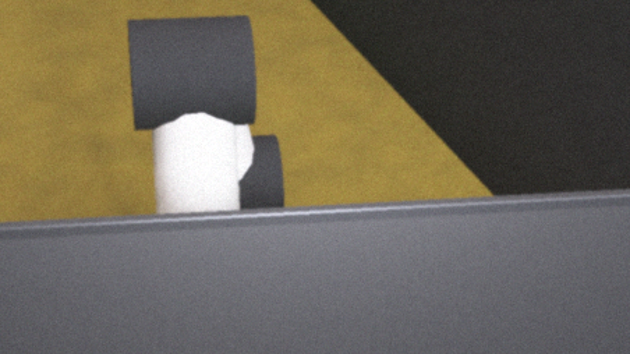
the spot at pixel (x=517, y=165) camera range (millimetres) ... 2287
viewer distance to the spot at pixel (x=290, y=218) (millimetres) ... 967
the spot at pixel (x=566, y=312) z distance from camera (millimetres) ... 1055
